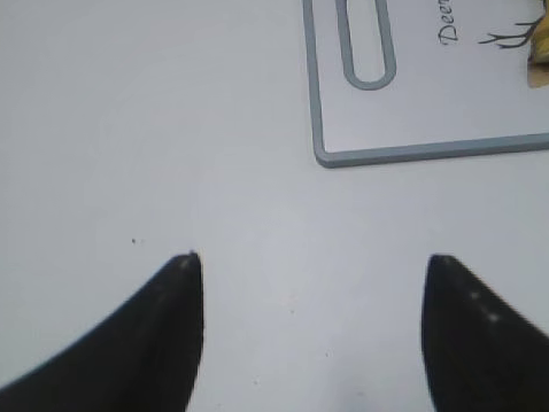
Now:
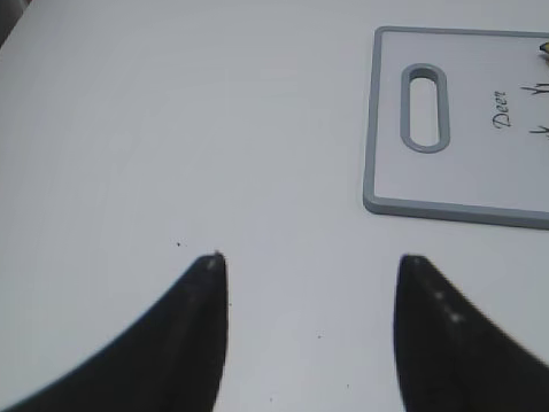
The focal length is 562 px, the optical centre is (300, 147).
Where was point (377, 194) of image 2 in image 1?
[328, 149]
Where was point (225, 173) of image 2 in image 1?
[168, 153]
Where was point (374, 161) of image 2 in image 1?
[321, 109]
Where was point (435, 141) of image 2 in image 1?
[381, 74]
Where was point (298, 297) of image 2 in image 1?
[267, 279]
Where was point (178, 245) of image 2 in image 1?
[136, 244]
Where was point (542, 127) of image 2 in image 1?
[491, 35]
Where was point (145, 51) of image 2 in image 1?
[46, 12]
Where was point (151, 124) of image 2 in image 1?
[75, 107]
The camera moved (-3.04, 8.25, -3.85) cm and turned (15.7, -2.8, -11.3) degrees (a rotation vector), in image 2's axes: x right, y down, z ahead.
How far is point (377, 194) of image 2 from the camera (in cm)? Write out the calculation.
Same point in image 1: (328, 149)
Lens distortion: small
Without the rotation = (328, 149) rotated by (-15.7, 2.8, 11.3) degrees = (341, 315)
Parallax in y = 315 - 194 = 121 px
Pixels from centre = 315 - 147 = 168 px
Depth = (focal length * move down - pixels from centre * move ahead) / parallax = (562 * 8.25 - 168 * (-3.85)) / 121 = (4636.5 - (-646.8)) / 121 = 5283.3 / 121 = 43.7 cm
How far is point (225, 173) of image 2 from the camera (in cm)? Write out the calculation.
Same point in image 1: (168, 153)
Lens distortion: small
Without the rotation = (168, 153) rotated by (-15.7, 2.8, 11.3) degrees = (179, 285)
Parallax in y = 285 - 173 = 112 px
Pixels from centre = 285 - 147 = 138 px
Depth = (focal length * move down - pixels from centre * move ahead) / parallax = (562 * 8.25 - 138 * (-3.85)) / 112 = (4636.5 - (-531.3)) / 112 = 5167.8 / 112 = 46.1 cm
